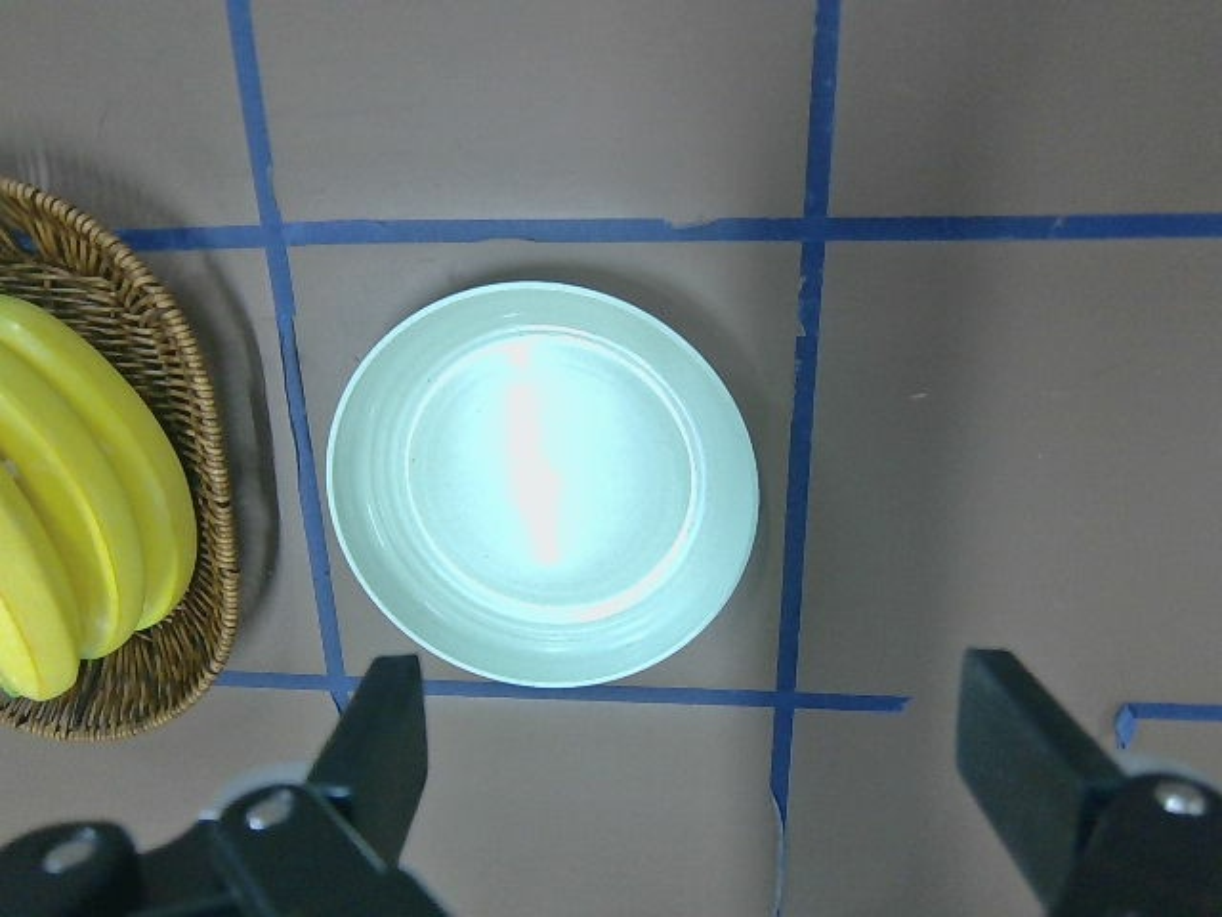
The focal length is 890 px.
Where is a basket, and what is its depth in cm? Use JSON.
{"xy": [62, 262], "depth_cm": 39.8}
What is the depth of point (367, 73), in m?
0.37
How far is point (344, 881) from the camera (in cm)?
8.2
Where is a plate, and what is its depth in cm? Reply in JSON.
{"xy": [545, 488], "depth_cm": 42.1}
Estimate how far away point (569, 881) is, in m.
0.51
